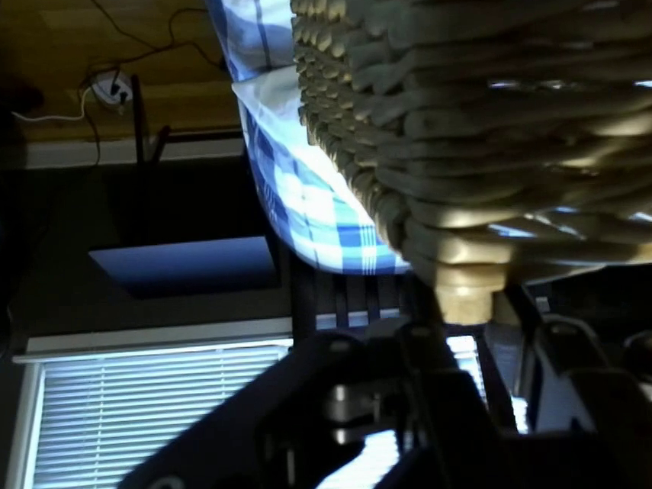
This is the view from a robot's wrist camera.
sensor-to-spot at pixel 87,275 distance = 6ft
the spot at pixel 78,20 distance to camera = 6ft
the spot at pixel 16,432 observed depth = 5ft
